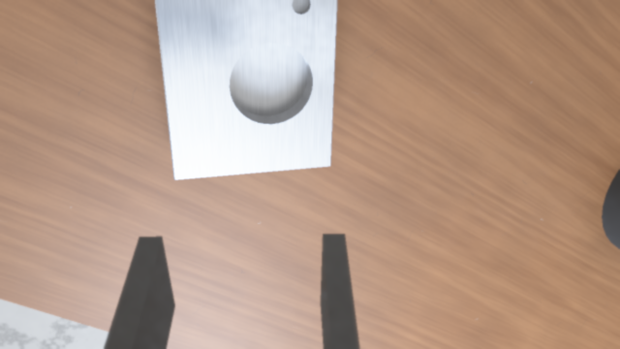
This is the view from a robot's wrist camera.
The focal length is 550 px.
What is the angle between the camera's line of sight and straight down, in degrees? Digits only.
31
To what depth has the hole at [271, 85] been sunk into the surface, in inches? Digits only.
0.4
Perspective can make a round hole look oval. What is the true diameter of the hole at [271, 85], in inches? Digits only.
1.3
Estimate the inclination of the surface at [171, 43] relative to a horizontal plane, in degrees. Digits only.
0
